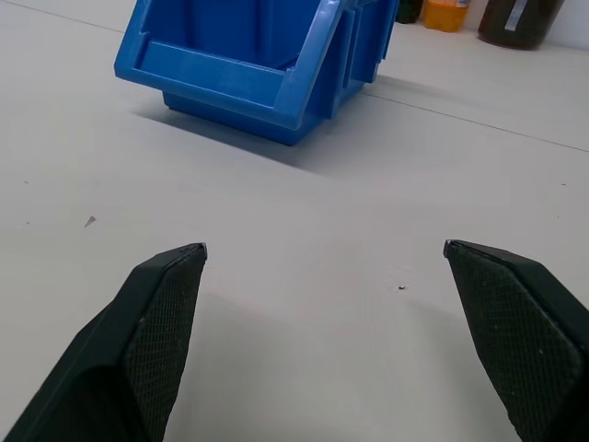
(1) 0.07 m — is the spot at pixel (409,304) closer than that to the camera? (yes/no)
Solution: no
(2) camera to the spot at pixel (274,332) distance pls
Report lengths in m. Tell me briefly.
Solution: Somewhere near 0.118 m.
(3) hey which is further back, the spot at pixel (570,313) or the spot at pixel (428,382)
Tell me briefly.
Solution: Looks like the spot at pixel (428,382).
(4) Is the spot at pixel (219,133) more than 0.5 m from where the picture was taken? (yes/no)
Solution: no
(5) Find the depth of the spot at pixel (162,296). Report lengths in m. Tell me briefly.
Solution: Its depth is about 0.071 m.
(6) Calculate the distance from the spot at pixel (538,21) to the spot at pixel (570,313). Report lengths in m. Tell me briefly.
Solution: Straight line: 0.538 m.
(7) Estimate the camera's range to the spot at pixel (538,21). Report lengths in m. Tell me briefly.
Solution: Its depth is about 0.449 m.
